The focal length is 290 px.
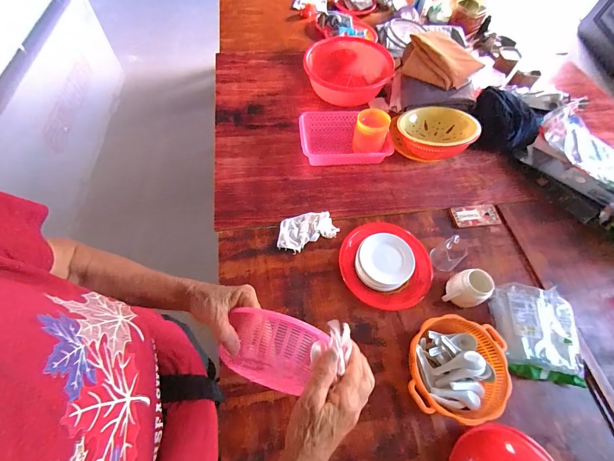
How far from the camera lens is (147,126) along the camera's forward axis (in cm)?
202.5

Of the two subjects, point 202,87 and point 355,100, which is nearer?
point 355,100

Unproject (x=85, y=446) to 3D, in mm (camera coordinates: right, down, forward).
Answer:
(-163, 159, 215)

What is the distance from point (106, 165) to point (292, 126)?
1655 millimetres

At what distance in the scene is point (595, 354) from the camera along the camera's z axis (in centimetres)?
75.3

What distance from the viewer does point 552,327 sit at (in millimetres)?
727

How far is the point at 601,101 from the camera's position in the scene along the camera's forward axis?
1.333 metres

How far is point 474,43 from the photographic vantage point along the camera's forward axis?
1.553 meters

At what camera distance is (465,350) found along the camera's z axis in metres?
0.684

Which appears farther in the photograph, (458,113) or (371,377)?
(458,113)

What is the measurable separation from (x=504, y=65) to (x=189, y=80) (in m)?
1.943

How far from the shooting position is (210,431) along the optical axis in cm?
42.2

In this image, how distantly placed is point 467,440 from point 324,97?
1189mm

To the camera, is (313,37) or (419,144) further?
(313,37)

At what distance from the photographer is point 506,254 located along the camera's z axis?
883 mm

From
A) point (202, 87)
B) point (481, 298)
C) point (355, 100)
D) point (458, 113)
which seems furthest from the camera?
point (202, 87)

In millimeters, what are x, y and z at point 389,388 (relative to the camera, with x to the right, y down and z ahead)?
(194, 370, 684)

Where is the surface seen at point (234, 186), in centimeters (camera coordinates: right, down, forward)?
(-23.8, -14.5, 95.7)

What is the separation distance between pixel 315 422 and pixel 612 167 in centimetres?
142.1

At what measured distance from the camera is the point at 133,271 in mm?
384

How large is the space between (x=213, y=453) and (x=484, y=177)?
3.589ft

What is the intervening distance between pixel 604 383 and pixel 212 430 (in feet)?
3.043

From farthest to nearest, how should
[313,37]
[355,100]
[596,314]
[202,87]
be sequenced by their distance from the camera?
1. [202,87]
2. [313,37]
3. [355,100]
4. [596,314]
